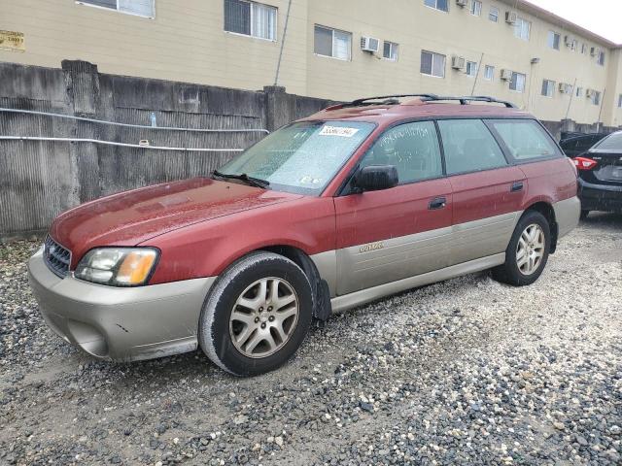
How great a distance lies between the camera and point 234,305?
107 inches

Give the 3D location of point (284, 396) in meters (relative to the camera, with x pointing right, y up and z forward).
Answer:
(-0.15, -0.92, 2.72)

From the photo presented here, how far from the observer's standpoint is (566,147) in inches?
328

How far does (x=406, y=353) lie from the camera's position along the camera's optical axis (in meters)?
3.21

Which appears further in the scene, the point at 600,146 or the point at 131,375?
the point at 600,146

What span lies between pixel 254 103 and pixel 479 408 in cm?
600

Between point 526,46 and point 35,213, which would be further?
point 526,46

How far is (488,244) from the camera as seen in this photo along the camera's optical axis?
4141 mm

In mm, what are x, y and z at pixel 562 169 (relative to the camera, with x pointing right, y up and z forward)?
(2482, 629, 4758)

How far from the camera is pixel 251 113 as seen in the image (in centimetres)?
749

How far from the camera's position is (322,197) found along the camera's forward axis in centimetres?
314

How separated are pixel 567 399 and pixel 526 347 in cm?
64

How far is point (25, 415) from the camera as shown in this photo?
100 inches

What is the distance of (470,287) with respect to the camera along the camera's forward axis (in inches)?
176

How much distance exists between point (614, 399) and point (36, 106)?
6133 mm

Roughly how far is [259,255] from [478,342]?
5.62 ft

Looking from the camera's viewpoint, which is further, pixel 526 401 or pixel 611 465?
pixel 526 401

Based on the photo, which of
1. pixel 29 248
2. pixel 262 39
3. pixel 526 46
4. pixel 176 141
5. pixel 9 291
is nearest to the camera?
pixel 9 291

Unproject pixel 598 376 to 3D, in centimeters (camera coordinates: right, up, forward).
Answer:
(176, -88, 295)

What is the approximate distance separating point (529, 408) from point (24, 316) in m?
3.57

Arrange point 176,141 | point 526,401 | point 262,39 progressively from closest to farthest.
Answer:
point 526,401 < point 176,141 < point 262,39

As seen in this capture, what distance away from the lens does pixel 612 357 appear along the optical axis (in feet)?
10.5

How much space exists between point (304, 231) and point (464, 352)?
4.47ft
